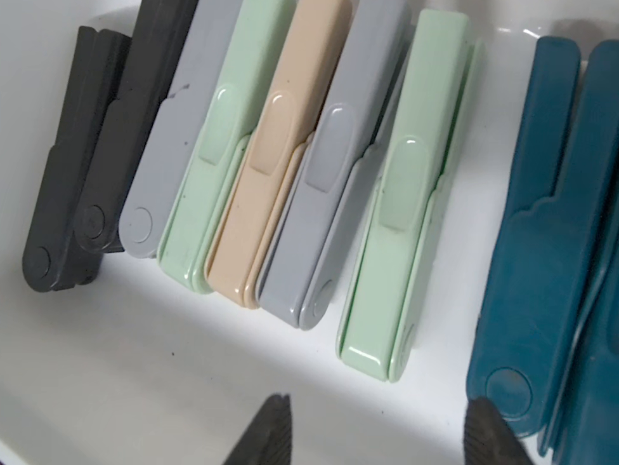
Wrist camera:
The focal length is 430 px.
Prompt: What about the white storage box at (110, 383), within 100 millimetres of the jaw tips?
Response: nope

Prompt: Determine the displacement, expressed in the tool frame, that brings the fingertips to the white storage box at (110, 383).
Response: 135 millimetres left; 101 millimetres down; 87 millimetres forward

